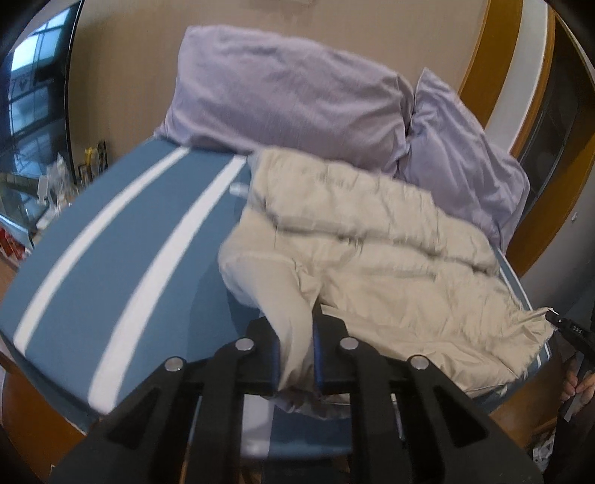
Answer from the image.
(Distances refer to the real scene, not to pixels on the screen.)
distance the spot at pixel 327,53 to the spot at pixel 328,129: 7.8 in
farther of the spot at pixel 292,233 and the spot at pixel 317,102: the spot at pixel 317,102
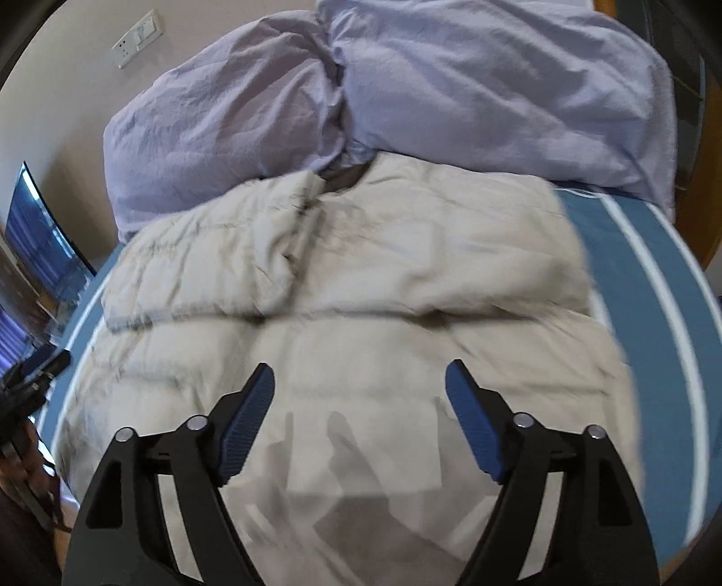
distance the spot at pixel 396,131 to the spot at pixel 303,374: 14.2 in
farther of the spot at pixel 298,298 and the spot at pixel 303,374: the spot at pixel 298,298
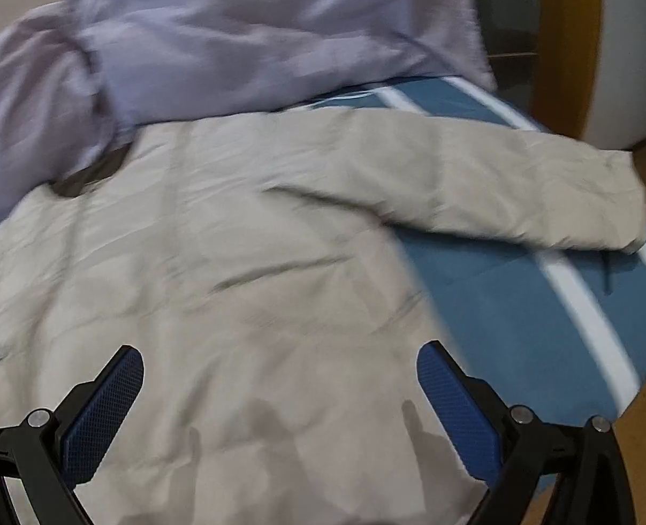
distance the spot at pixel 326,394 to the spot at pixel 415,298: 3.1 in
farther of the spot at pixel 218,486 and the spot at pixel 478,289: the spot at pixel 478,289
